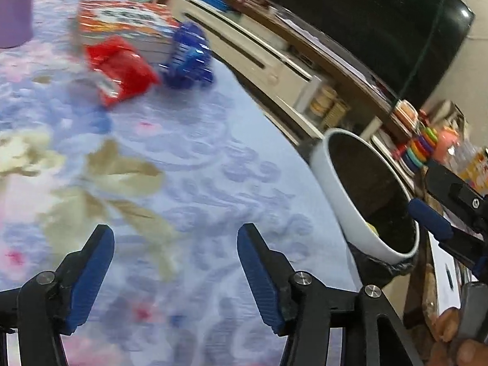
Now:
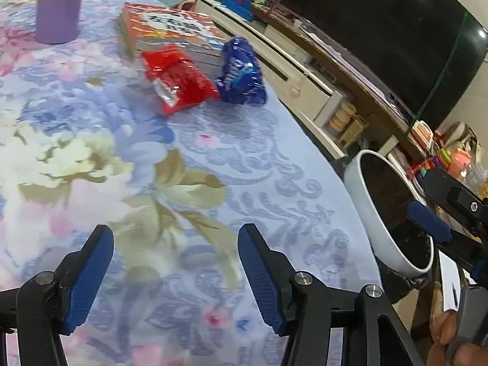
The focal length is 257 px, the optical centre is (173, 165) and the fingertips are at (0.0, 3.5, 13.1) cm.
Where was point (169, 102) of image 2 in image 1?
[110, 93]
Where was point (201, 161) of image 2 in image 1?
[138, 149]
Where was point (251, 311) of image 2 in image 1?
[188, 305]
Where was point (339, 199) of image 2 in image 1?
[301, 181]
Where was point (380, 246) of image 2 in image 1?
[353, 231]
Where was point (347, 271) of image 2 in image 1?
[312, 260]
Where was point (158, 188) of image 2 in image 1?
[88, 179]
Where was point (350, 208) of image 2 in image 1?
[316, 191]
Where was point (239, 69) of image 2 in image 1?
[184, 53]
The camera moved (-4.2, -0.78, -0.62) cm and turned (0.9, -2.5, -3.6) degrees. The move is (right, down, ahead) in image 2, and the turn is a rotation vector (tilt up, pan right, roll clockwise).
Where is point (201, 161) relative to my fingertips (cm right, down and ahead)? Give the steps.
In image 1: (138, 149)
Lens distortion: small
With the camera's turn undone = (138, 149) rotated by (-0.9, 2.5, 3.6) degrees = (150, 151)
Shift in x = 150 - 201 = -51 px
Pixels from centre = 150 - 173 = -23 px
Depth = (focal length * move right - pixels from centre * move ahead) / shift = (257 * (-4.2) - (-23) * (-0.62)) / (-51) = (-1079.4 - 14.26) / (-51) = -1093.66 / (-51) = 21.4 cm
Right of the camera = (x - centre x) * depth / focal length = (201 - 173) * 21.4 / 257 = 2.3 cm
Down from the camera = (y - centre y) * depth / focal length = (161 - 165) * 21.4 / 257 = -0.3 cm
From the fingertips = (right, down, depth) - fingertips = (2.3, -0.3, 21.4) - (0.0, 3.5, 13.1) = (2.3, -3.8, 8.3) cm
Between the fingers? no
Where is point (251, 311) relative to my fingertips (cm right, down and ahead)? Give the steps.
In image 1: (188, 305)
Lens distortion: too large to triangulate
Depth ≈ 14.5 cm
Right of the camera ≈ 5.1 cm
Down from the camera ≈ 9.7 cm
From the fingertips = (right, down, depth) - fingertips = (5.1, 9.7, 14.5) - (0.0, 3.5, 13.1) = (5.1, 6.2, 1.4) cm
Between the fingers? no
